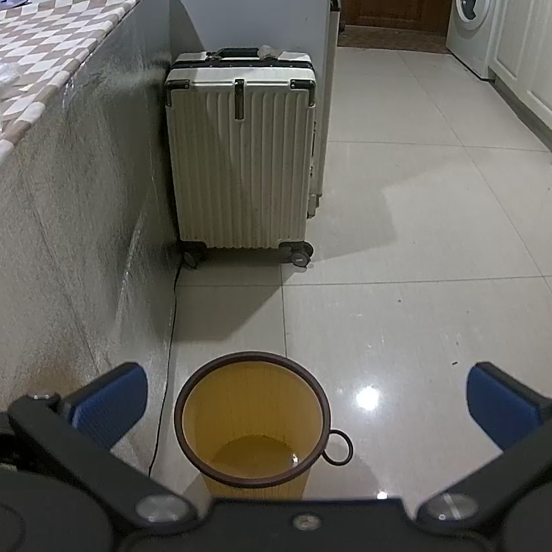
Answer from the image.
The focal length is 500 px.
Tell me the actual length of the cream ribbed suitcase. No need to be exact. approximately 52 cm
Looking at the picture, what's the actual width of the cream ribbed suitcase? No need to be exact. approximately 34 cm
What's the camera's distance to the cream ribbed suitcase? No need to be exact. approximately 107 cm
